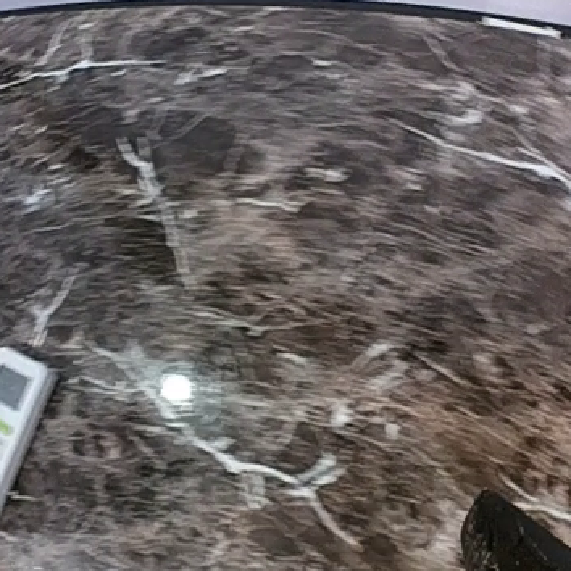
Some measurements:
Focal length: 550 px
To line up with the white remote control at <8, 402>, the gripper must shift left.
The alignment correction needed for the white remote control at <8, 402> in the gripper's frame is 0.16m to the left and 0.17m down.
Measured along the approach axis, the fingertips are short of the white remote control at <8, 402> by 0.22m.
